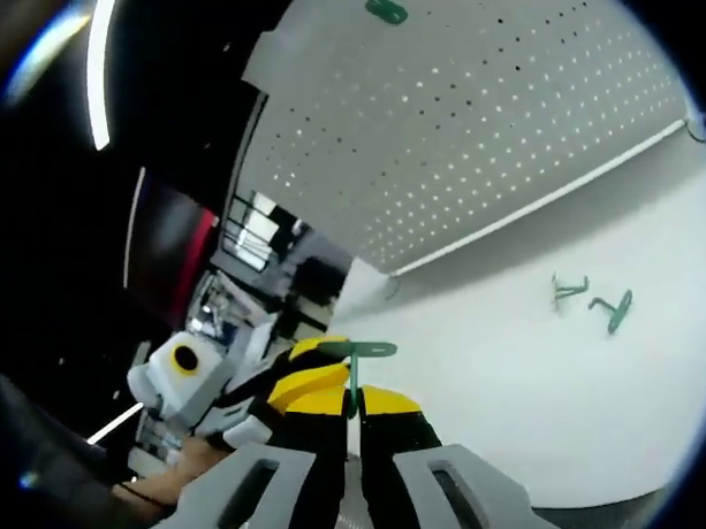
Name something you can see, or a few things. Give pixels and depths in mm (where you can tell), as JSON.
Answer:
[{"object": "green hook", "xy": [370, 350]}, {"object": "plate", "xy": [499, 127], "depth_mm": 212}, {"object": "white table", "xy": [533, 391], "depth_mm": 163}]

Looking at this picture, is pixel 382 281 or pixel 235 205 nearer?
pixel 382 281

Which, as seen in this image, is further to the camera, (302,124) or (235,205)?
(235,205)

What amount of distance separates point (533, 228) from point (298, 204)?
0.381m

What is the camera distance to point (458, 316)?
12.20 inches

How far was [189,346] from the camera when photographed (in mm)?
161

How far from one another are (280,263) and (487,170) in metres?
3.076

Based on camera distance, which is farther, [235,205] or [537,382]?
[235,205]

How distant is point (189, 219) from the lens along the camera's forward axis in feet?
1.972

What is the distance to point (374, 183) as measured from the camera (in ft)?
1.123

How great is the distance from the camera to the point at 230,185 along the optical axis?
4459mm

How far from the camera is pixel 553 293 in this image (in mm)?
199

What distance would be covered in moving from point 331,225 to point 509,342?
0.349 metres

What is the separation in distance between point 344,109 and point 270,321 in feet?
2.413

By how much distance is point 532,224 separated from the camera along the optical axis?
0.878ft

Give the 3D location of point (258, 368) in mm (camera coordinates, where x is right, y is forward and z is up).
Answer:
(-77, 176, -85)

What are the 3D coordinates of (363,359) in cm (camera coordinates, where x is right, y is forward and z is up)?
(2.0, 44.2, -18.2)

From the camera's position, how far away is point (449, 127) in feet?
0.781
